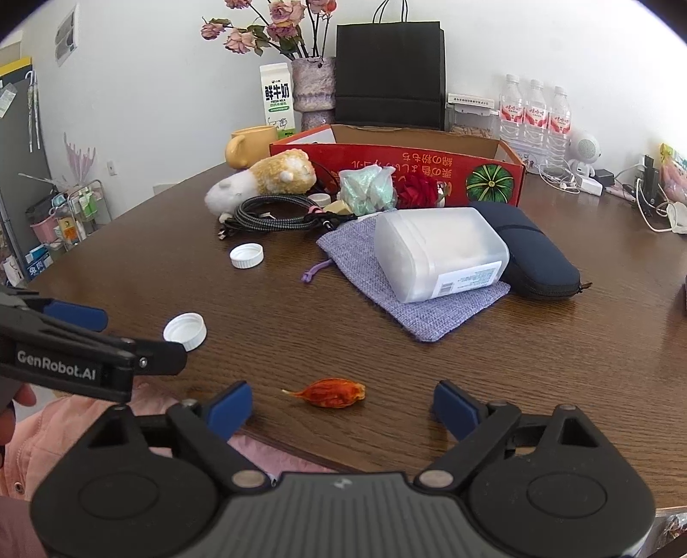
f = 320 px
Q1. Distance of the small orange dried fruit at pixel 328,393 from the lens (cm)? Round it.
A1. 15 centimetres

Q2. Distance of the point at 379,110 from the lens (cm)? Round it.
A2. 63 centimetres

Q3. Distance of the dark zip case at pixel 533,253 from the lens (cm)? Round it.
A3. 22 centimetres

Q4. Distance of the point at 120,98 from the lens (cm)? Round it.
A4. 95 centimetres

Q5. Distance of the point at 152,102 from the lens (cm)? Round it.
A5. 92 centimetres

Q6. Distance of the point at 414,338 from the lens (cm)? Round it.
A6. 20 centimetres

